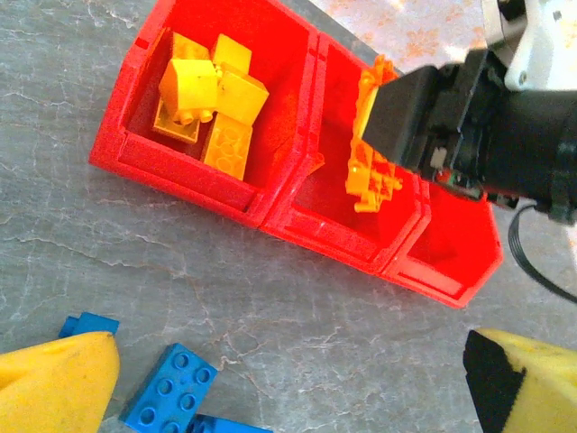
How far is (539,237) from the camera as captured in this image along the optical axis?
616mm

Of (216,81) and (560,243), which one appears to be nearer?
(216,81)

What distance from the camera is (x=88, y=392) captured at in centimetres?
8.3

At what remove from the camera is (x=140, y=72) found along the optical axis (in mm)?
199

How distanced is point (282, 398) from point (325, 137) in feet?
0.84

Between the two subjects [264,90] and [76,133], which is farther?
[264,90]

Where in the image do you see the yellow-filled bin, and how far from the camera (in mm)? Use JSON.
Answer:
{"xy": [127, 152], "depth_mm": 215}

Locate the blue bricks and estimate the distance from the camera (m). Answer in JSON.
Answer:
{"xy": [172, 391], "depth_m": 0.197}

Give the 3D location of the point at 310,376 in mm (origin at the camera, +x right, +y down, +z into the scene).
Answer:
(21, 124, 274)

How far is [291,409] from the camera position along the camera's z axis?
0.840 ft

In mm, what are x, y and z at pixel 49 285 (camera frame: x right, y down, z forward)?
(-136, 39, 203)

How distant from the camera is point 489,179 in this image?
0.609ft

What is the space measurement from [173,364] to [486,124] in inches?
8.52

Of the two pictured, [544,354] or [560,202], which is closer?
[544,354]

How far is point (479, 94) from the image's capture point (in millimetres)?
176

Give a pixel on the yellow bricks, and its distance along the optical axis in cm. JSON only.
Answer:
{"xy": [212, 100], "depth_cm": 25.8}

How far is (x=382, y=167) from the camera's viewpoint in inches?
10.33

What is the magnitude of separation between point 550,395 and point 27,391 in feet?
0.31

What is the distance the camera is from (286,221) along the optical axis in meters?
0.26

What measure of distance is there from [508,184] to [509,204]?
0.06 m
